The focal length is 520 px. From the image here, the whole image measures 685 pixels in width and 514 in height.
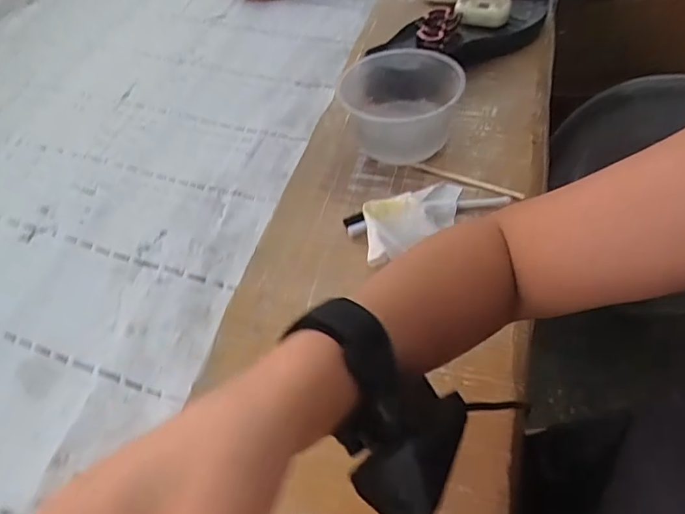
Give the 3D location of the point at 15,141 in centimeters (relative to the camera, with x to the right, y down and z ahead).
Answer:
(-47.3, -16.7, 76.8)

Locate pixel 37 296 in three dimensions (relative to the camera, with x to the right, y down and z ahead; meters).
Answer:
(-0.326, 0.042, 0.568)

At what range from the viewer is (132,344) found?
0.505 meters

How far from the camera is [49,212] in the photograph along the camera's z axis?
0.653 metres

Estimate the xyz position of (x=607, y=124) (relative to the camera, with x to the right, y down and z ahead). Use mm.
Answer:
(554, -276, 1062)

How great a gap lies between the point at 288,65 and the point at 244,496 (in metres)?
0.843

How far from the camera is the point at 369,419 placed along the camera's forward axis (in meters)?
0.211

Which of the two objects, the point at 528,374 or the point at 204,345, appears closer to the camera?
the point at 528,374

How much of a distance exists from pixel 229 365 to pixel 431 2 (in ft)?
2.168

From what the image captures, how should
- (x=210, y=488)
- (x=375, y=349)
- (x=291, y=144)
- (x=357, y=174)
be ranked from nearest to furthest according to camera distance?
(x=210, y=488) → (x=375, y=349) → (x=357, y=174) → (x=291, y=144)

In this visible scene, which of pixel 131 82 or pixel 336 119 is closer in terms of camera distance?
pixel 336 119

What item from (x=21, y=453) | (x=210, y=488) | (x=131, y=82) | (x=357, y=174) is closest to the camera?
(x=210, y=488)

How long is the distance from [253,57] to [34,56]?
0.400 metres

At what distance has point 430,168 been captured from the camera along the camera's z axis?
0.574m

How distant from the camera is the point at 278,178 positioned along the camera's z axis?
647 mm

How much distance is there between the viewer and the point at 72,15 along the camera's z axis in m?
1.034

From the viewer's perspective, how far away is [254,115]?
78.9cm

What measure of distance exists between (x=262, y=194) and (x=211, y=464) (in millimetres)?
492

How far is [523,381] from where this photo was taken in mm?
412

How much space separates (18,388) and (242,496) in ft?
1.426

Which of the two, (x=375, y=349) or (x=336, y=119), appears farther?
(x=336, y=119)

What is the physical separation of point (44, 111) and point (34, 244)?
11.69 inches

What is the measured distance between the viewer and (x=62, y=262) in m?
0.598
